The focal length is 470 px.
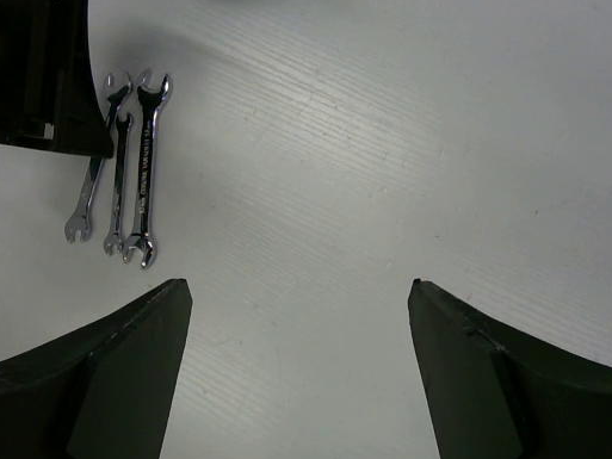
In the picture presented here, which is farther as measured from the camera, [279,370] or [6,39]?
[279,370]

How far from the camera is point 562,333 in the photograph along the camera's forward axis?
28.6cm

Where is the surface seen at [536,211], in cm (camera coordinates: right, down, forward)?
(14.5, -1.1, 29.7)

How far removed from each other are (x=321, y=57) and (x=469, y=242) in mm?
164

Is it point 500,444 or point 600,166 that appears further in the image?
point 600,166

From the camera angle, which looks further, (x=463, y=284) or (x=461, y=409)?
(x=463, y=284)

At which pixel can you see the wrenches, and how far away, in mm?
(143,186), 342 mm

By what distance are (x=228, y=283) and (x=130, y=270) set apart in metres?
0.075

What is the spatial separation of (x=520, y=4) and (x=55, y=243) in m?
0.374

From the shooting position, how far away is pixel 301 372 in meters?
0.309

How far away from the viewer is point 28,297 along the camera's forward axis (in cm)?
35.0

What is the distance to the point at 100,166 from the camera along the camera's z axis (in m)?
0.352

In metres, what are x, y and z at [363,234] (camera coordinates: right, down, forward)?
(0.038, 0.003, 0.313)

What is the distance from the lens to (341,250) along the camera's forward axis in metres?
0.314

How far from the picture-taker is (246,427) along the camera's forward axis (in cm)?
31.1

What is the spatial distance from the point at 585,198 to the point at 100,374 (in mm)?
299

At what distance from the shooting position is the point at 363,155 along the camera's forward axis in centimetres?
32.0

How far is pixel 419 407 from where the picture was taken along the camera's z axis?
0.294m
